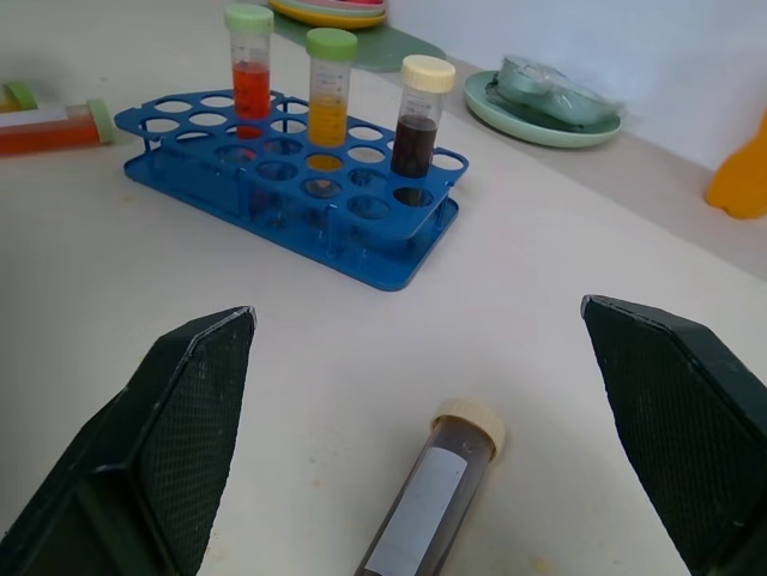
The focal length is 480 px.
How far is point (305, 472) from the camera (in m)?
0.207
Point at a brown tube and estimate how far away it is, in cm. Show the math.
Position in the image: (411, 545)
Edges: (405, 483), (465, 514)
Apparent span = √((465 − 405)² + (514 − 483)²) = 68 px
Physical span ≈ 2.5 cm
Depth = focal length × physical span / apparent span = 480 × 2.5 / 68 = 17.6 cm
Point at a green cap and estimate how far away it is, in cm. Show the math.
Position in the image: (333, 45)
Edges: (307, 44), (356, 44)
Apparent span = 356 − 307 = 49 px
Physical span ≈ 3.1 cm
Depth = focal length × physical span / apparent span = 480 × 3.1 / 49 = 30.4 cm
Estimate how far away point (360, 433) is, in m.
0.225
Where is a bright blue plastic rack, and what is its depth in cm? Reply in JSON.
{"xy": [372, 222], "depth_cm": 27.9}
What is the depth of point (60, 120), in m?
0.360
